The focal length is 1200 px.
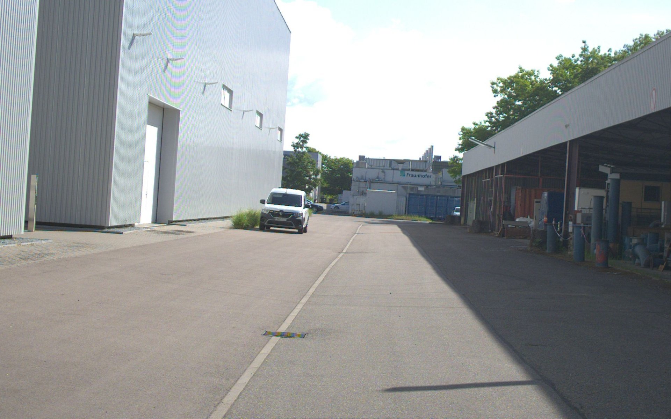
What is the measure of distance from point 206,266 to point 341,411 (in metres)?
15.0

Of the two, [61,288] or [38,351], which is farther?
[61,288]

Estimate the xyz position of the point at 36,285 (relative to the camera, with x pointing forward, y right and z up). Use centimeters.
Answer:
(1631, -404, -109)

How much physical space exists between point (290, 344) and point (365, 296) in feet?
21.5

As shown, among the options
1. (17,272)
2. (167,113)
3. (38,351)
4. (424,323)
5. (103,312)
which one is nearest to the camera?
(38,351)

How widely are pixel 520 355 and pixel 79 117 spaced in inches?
994

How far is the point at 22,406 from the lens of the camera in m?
8.15

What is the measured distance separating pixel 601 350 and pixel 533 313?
4.13 m

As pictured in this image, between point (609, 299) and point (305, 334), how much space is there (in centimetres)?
823

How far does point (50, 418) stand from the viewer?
7.81 m

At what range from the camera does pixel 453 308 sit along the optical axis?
57.4ft

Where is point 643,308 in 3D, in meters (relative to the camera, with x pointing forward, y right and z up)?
(19.07, 4.94, -1.63)

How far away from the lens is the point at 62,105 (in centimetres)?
3518

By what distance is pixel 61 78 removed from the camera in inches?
1383

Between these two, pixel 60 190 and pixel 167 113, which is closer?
pixel 60 190

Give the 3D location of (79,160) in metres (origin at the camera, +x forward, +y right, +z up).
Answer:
(35.16, -7.45, 1.32)

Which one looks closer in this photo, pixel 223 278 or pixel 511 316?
pixel 511 316

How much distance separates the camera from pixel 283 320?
50.6 ft

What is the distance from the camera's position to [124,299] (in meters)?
15.8

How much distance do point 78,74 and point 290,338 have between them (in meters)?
23.3

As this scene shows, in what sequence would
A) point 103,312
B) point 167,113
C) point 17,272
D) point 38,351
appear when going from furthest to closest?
point 167,113 > point 17,272 > point 103,312 > point 38,351

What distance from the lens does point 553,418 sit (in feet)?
28.1

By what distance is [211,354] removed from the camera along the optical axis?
11.5m
